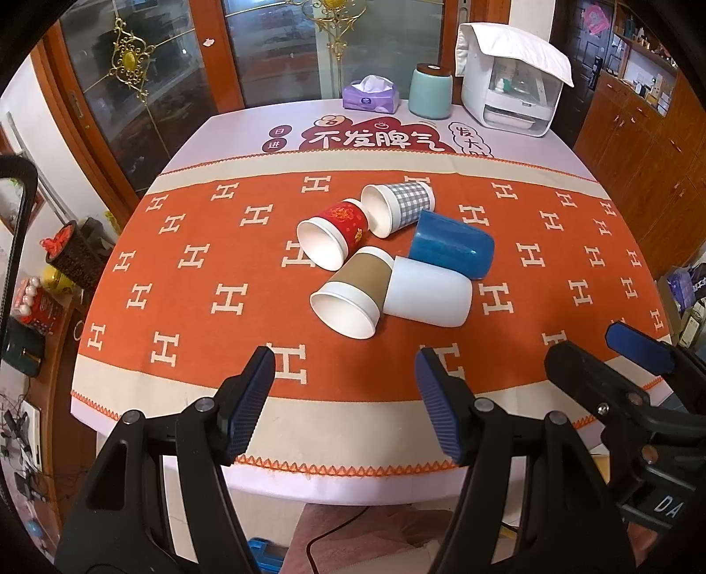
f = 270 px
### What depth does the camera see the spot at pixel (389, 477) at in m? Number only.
0.219

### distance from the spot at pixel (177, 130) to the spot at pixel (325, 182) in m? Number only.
0.804

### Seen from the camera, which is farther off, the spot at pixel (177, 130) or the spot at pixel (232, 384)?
spot at pixel (177, 130)

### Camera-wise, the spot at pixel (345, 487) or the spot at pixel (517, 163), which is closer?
spot at pixel (345, 487)

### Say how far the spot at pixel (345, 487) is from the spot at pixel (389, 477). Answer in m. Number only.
0.046

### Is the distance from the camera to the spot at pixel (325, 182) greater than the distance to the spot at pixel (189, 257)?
yes

